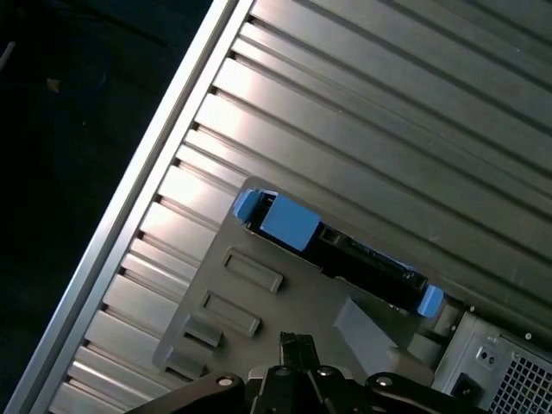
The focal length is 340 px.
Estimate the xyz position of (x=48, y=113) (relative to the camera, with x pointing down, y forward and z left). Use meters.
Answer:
(-0.325, 1.119, 0.755)

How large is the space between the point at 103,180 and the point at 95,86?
1.029ft

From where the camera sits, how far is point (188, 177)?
0.33 m

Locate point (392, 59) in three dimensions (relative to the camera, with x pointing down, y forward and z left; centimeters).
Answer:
(-15.2, 33.7, -11.5)

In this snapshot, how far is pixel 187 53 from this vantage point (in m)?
0.33

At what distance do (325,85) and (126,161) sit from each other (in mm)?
962

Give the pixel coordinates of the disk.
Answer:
(336, 246)

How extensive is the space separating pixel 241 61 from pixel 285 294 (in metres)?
0.23

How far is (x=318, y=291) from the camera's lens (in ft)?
1.08

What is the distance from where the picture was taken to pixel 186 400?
0.304 feet

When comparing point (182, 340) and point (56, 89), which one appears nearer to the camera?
point (182, 340)

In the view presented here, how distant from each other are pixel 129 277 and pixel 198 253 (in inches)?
2.86

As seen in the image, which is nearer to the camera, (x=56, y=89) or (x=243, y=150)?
(x=243, y=150)

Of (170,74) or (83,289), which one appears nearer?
(83,289)

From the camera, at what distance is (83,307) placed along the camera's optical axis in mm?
330

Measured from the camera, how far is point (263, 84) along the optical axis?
0.33 metres

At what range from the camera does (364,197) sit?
1.107 ft

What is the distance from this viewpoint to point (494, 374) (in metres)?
0.28
